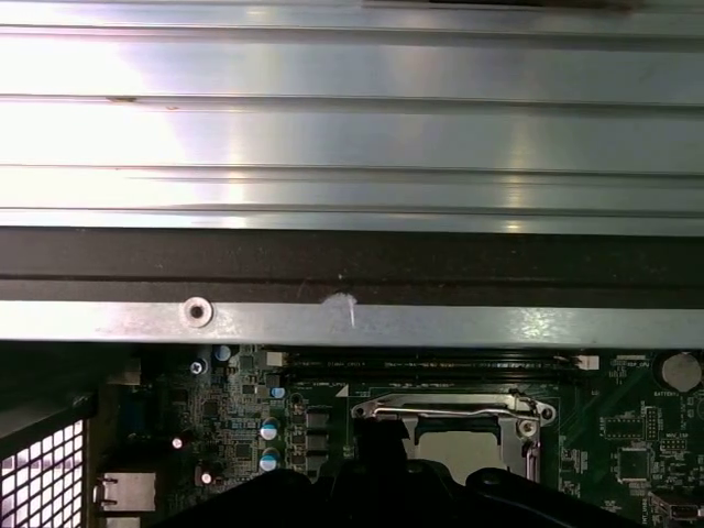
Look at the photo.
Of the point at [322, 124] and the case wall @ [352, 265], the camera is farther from the point at [322, 124].
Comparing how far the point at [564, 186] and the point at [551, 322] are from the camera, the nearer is the point at [551, 322].
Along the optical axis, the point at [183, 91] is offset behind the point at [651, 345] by 6.4 inches.
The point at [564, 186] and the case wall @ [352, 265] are 8.2 inches apart.
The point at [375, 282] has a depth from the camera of 2.7 inches.
